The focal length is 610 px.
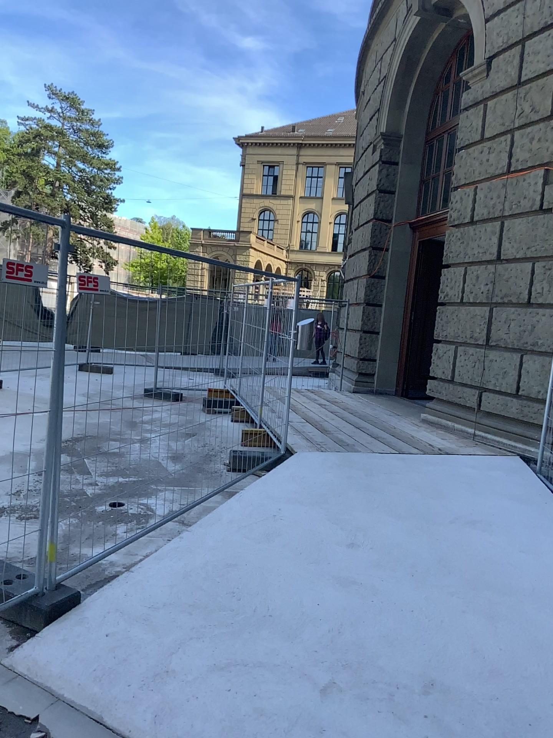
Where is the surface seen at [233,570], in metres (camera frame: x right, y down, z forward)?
(-0.24, 1.19, 3.47)

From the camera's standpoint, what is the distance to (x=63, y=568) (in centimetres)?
350

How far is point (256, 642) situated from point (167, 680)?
461mm

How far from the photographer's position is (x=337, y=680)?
8.54 feet

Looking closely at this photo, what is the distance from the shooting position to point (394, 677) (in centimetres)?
264

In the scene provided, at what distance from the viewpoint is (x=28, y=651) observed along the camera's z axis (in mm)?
2637

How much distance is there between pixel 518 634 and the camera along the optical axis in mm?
3025

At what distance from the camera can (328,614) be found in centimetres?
310

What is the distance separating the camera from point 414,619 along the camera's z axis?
3086mm

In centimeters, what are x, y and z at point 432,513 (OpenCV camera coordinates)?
(117, 113, 456)

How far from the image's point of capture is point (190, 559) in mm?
3580

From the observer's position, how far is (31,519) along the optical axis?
13.8 feet

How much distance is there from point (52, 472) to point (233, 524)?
1.50 meters

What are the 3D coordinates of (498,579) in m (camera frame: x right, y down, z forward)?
(1.30, 1.28, 3.58)
